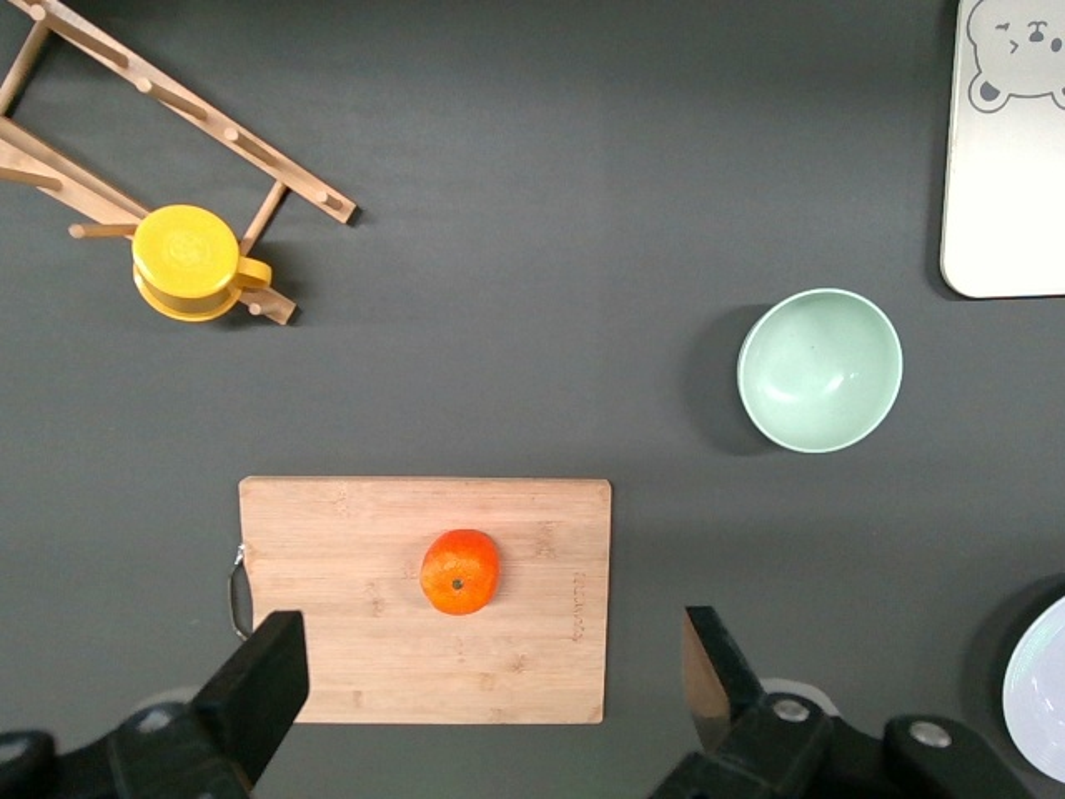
Judging from the image, how far is the wooden cutting board at pixel (333, 551) from the orange at pixel (458, 571), in m? Round it.
Straight line: 0.13 m.
How wide is the orange, for grasping purposes, in m? Round it.
I'd put it at 0.07 m.
